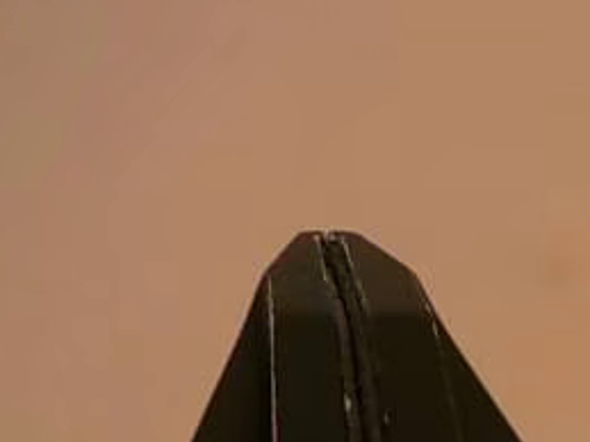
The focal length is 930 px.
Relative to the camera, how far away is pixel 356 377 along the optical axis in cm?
8.1

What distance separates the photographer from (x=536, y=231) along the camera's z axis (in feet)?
1.62

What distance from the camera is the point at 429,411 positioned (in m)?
0.08

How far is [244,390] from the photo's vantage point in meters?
0.08

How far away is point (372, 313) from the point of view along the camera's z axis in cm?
8.9

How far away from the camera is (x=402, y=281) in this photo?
0.310ft

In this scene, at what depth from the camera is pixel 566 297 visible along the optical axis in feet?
1.53

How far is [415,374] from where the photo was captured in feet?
0.27
